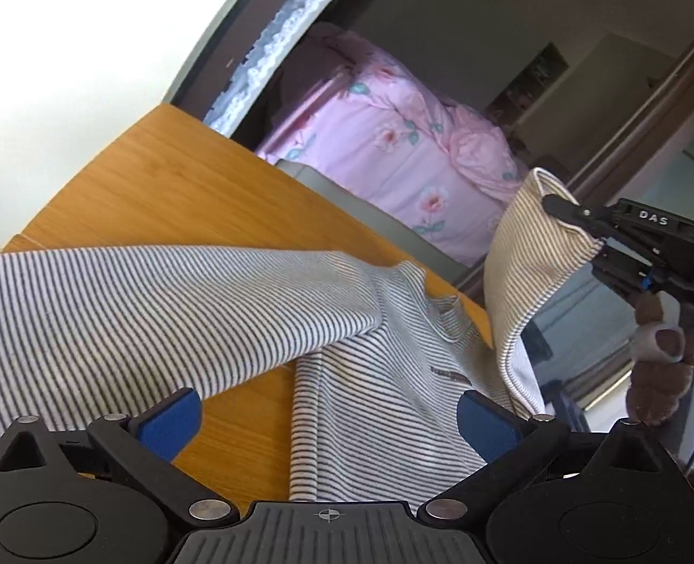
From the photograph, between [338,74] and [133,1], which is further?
[338,74]

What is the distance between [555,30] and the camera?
2.698 meters

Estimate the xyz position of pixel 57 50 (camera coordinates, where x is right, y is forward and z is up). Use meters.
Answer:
(-0.368, 0.355, 0.307)

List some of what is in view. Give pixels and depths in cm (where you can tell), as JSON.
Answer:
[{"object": "grey-and-white striped long-sleeved shirt", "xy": [370, 371]}, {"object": "sleeve", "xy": [525, 264]}, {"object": "wooden table", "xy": [155, 183], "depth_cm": 26.5}]

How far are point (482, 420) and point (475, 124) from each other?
52.15 inches

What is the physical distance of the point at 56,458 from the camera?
62mm

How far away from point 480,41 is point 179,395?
356.1cm

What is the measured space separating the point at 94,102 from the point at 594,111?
370.3cm

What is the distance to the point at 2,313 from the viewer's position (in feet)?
0.402

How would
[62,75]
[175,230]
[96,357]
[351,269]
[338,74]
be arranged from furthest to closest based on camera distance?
[338,74] → [62,75] → [351,269] → [175,230] → [96,357]

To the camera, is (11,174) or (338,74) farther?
(338,74)

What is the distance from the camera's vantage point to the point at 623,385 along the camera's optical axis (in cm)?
123.0

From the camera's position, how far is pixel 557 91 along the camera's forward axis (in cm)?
307.1

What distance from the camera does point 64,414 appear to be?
11.7 cm

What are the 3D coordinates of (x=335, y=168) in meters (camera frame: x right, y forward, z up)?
(-0.036, 1.250, 0.363)

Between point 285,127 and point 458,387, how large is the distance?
1.031 metres

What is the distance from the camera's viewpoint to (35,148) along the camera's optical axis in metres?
0.435

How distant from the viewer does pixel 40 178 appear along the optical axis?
46.8 centimetres
